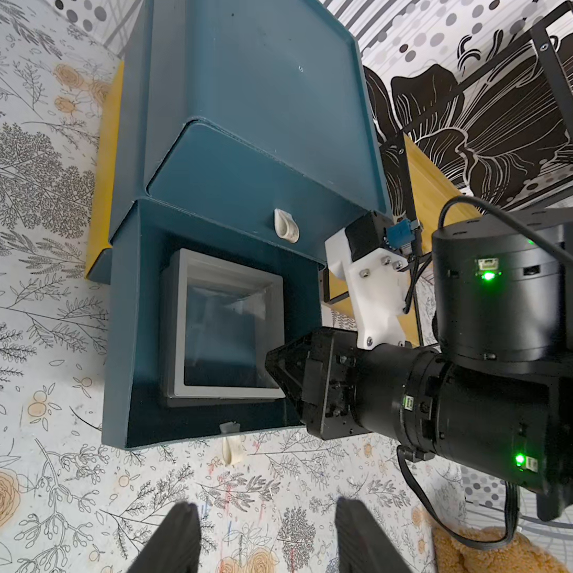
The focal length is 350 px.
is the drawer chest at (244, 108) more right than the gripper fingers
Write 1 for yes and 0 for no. 0
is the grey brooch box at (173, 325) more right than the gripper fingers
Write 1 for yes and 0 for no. 0
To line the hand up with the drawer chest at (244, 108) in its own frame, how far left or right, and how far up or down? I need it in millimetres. 11 mm to the left, then 97 mm up
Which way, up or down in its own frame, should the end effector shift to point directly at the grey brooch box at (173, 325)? down
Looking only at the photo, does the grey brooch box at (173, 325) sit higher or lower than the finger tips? higher
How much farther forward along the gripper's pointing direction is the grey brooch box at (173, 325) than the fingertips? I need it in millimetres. roughly 185 mm
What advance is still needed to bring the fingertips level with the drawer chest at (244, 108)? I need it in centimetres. roughly 18.4 cm
